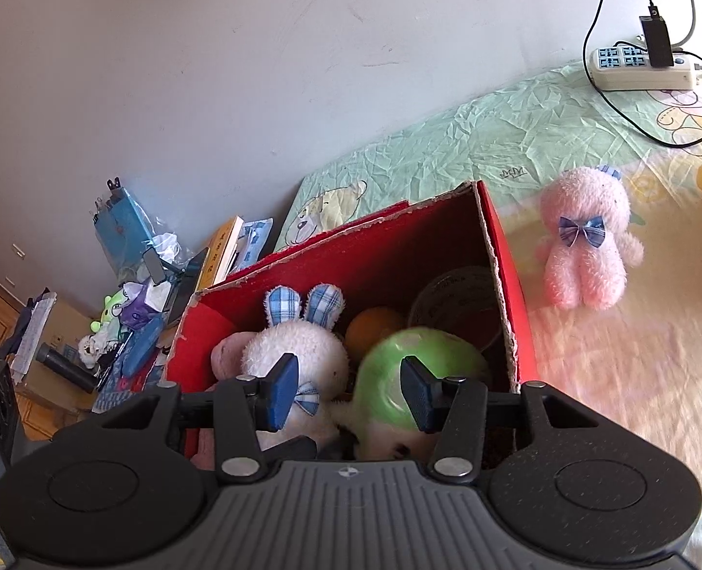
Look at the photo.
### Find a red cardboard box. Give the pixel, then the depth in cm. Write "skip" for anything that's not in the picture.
<509, 297>, 15.7 centimetres

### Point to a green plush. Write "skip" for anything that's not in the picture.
<454, 355>

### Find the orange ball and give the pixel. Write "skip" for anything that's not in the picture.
<375, 327>

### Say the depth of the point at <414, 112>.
58.1 centimetres

